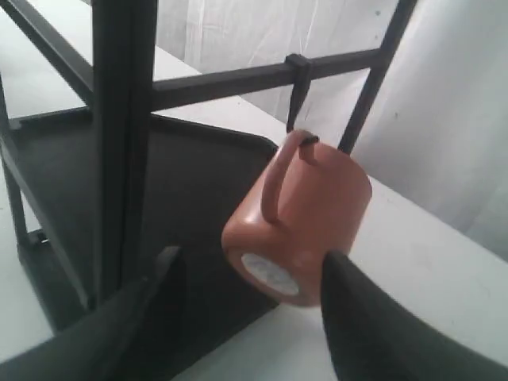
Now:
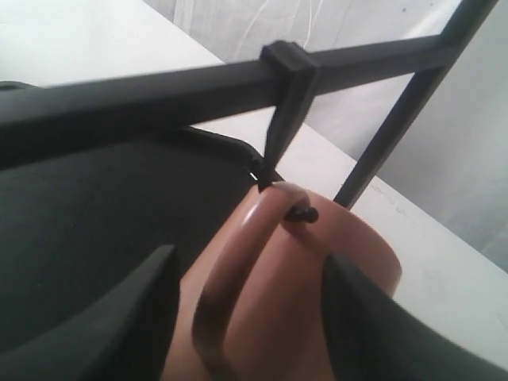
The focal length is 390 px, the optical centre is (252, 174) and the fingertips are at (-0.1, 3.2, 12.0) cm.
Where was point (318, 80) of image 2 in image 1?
[312, 70]
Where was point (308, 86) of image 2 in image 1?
[308, 72]
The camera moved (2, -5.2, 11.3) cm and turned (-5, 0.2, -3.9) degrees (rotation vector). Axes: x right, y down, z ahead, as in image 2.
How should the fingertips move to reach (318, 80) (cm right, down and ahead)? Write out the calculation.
Same point in image 1: (312, 70)
Lens distortion: small
With the camera's turn undone = (312, 70) rotated by (5, -0.2, 3.9) degrees = (321, 37)
Parallax in y = 37 - 80 = -43 px
Pixels from centre = 37 - 174 = -137 px
Depth = (focal length · move down - pixels from centre · move ahead) / parallax = (390 · (-5.2) - (-137) · 11.3) / (-43) = (-2028 - (-1548.1)) / (-43) = -479.9 / (-43) = 11.2 cm
Right of the camera = (x - centre x) · depth / focal length = (318 - 252) · 11.2 / 390 = 1.9 cm
Down from the camera = (y - centre y) · depth / focal length = (80 - 174) · 11.2 / 390 = -2.7 cm
From the fingertips = (right, down, depth) - fingertips = (1.9, -2.7, 11.2) - (-0.1, 3.2, 12.0) = (2.0, -5.9, -0.8) cm
Is that point where the fingertips would close? no
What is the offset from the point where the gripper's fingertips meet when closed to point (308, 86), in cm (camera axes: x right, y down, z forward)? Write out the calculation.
Same point in image 1: (308, 72)
Lens distortion: small
With the camera's turn undone = (308, 72) rotated by (5, -0.2, 3.9) degrees = (316, 39)
Parallax in y = 39 - 86 = -47 px
Pixels from centre = 39 - 174 = -135 px
Depth = (focal length · move down - pixels from centre · move ahead) / parallax = (390 · (-5.2) - (-135) · 11.3) / (-47) = (-2028 - (-1525.5)) / (-47) = -502.5 / (-47) = 10.7 cm
Right of the camera = (x - centre x) · depth / focal length = (308 - 252) · 10.7 / 390 = 1.5 cm
Down from the camera = (y - centre y) · depth / focal length = (86 - 174) · 10.7 / 390 = -2.4 cm
From the fingertips = (right, down, depth) - fingertips = (1.5, -2.4, 10.7) - (-0.1, 3.2, 12.0) = (1.6, -5.6, -1.3) cm
Is that point where the fingertips would close? no
